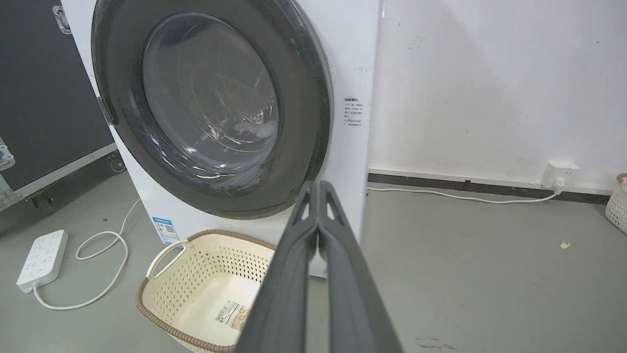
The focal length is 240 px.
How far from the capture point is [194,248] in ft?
2.030

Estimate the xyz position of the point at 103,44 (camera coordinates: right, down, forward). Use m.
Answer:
(-0.394, -0.247, 0.432)

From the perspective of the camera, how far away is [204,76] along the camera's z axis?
474mm

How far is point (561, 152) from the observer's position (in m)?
0.820

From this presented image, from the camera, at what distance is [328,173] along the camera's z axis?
0.466 m

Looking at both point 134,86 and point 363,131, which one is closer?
point 363,131

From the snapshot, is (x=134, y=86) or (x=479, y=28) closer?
(x=134, y=86)

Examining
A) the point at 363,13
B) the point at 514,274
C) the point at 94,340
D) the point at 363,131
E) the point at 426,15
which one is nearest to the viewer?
the point at 363,13

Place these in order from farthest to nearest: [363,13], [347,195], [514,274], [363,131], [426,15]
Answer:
[426,15] → [514,274] → [347,195] → [363,131] → [363,13]

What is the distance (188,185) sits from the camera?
0.543 meters

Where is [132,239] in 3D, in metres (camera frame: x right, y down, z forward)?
(-0.642, 0.227, 0.837)

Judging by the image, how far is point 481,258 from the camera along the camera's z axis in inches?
27.59

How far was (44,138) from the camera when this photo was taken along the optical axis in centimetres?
88.8

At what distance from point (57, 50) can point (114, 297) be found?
39.05 inches

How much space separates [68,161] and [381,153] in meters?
1.336

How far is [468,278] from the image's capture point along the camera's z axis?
0.651 m

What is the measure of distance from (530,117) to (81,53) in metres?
1.276

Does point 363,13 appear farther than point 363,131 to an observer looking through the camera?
No

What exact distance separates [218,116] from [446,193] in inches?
35.43

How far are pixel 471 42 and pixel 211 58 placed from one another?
30.44 inches

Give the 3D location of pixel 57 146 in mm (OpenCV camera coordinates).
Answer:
(-1050, -119, 936)

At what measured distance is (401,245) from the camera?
2.502ft

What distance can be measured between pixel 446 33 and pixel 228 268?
3.184 ft
